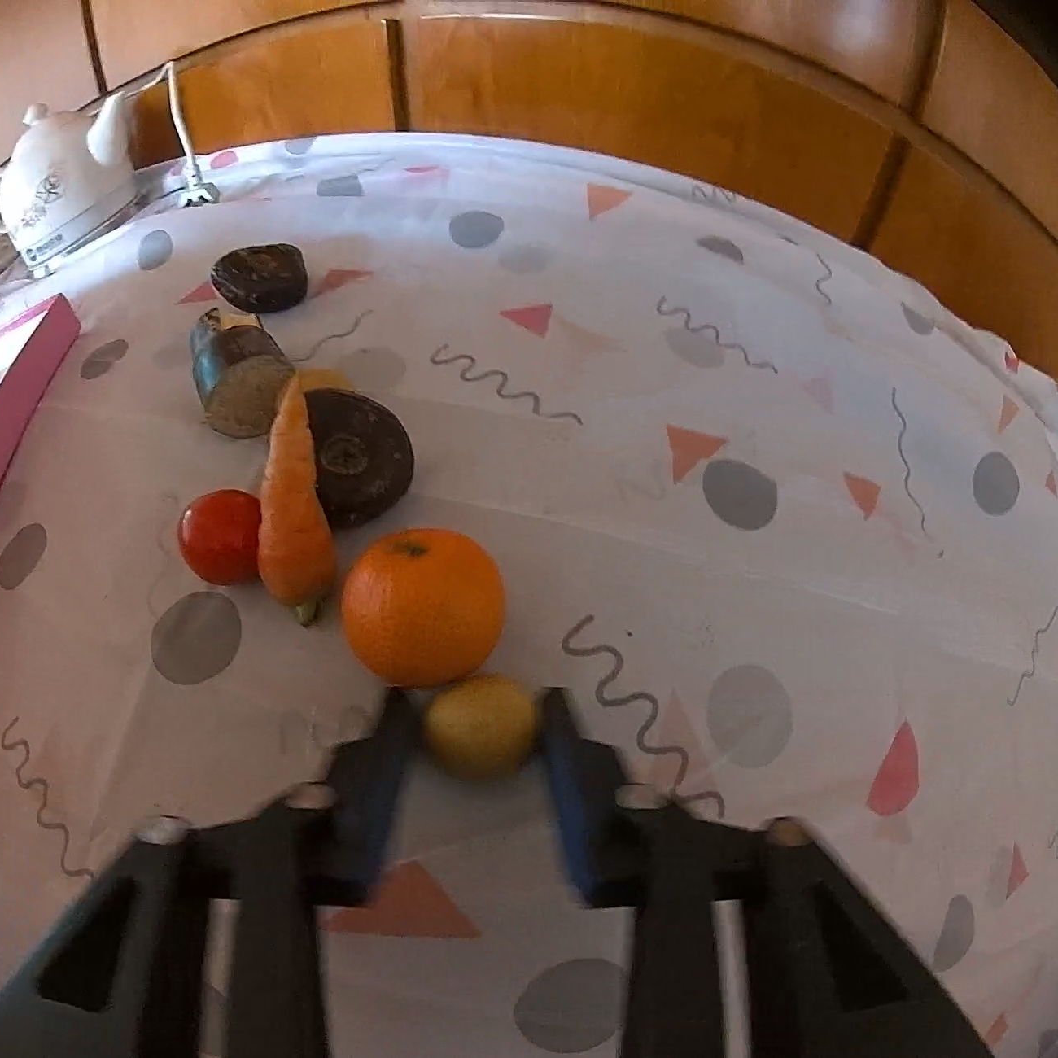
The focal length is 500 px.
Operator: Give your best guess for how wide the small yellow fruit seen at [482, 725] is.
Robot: ~0.025 m.
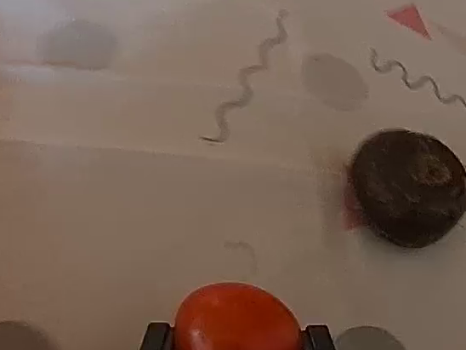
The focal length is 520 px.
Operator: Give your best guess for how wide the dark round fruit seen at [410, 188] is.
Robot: ~0.041 m.
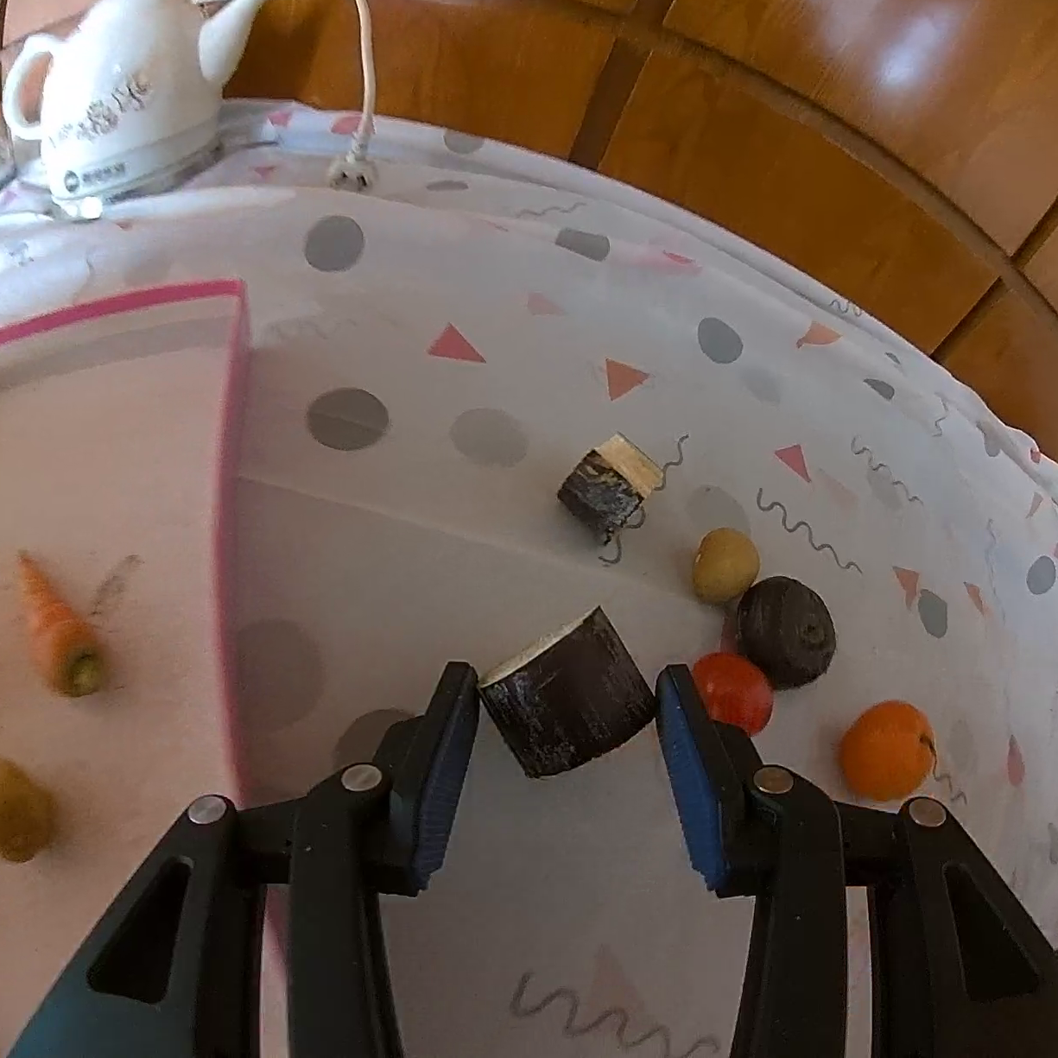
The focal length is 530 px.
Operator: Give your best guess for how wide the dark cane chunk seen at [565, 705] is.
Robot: ~0.032 m.
